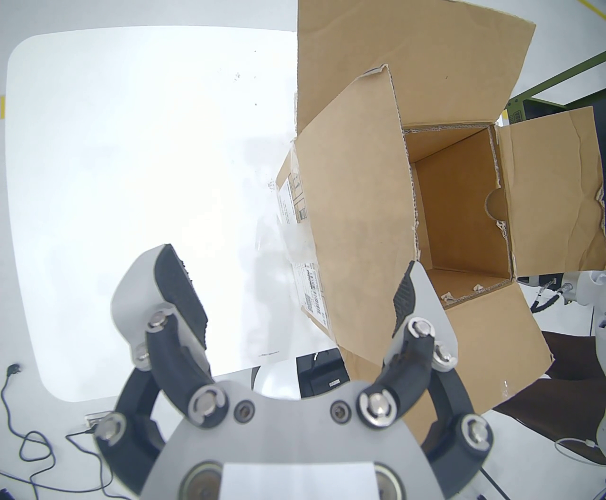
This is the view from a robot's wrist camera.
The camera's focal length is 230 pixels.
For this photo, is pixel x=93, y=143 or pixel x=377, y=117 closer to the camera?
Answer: Pixel x=377, y=117 is the nearer one.
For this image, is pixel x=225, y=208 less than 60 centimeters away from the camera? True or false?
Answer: true
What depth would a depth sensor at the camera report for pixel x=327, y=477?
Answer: About 4.6 centimeters from the camera.
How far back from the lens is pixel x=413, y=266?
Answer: I'd say 11.5 centimeters.
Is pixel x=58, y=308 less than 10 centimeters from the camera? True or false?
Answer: false
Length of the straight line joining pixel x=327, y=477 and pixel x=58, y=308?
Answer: About 46.4 centimeters apart.
